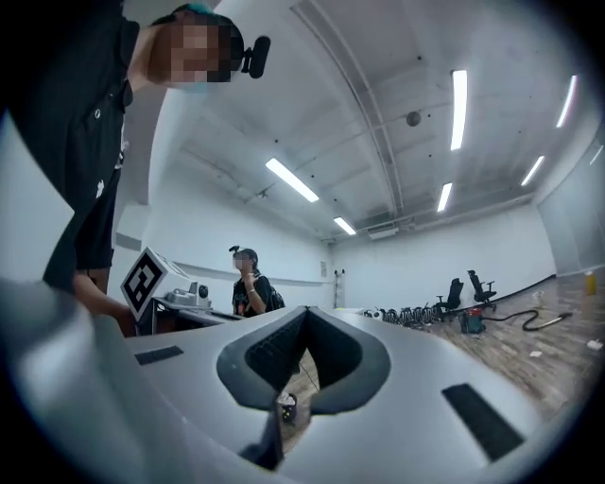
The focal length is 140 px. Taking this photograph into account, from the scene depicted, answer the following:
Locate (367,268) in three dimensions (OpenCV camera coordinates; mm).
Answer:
(2131, 1158, 4751)

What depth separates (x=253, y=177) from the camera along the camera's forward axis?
270.8 centimetres

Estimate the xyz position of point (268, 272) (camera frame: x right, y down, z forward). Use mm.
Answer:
(-899, 862, 3241)

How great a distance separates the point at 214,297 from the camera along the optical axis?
2181mm

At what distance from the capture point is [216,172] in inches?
90.65

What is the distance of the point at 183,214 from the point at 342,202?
3588 mm

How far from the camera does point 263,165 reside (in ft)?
8.136

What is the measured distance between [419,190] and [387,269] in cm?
266.2

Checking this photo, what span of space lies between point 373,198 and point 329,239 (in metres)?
2.355

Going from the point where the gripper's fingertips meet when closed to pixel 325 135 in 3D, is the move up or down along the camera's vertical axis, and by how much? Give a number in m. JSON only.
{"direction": "up", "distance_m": 1.716}

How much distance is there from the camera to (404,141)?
212.9cm

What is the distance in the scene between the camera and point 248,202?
3038 mm

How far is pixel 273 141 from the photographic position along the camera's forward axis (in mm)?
2108

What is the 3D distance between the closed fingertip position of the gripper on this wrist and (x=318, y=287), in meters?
4.906

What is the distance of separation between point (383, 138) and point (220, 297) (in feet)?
13.559

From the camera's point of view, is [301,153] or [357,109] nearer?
[357,109]

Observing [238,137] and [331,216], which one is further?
[331,216]

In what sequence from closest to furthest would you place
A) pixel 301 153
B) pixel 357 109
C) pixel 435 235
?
pixel 357 109, pixel 301 153, pixel 435 235

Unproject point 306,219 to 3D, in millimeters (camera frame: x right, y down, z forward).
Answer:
(-7, -515, 4404)

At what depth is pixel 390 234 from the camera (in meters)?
4.345

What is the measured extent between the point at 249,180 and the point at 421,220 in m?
4.891

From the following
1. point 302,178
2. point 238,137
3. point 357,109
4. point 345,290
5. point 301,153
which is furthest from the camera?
point 345,290

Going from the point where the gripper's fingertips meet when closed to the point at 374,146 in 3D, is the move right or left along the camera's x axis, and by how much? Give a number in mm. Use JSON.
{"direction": "right", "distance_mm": 1214}

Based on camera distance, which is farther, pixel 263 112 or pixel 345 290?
pixel 345 290

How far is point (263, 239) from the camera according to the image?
3308mm

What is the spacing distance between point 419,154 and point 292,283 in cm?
441.2

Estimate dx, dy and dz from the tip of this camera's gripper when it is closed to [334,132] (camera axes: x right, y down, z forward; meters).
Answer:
(0.450, -1.744, 1.900)
